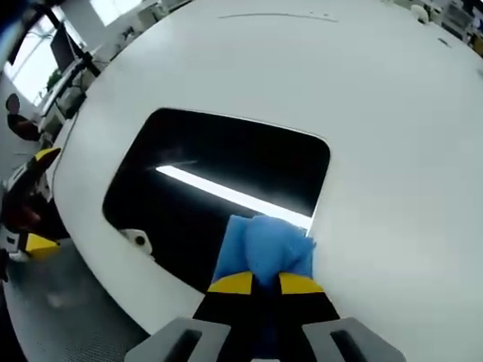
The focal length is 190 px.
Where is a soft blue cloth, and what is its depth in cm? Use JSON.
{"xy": [264, 246], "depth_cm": 10.7}
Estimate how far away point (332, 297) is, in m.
0.118
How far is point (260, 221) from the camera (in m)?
0.117
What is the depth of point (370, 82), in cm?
18.0
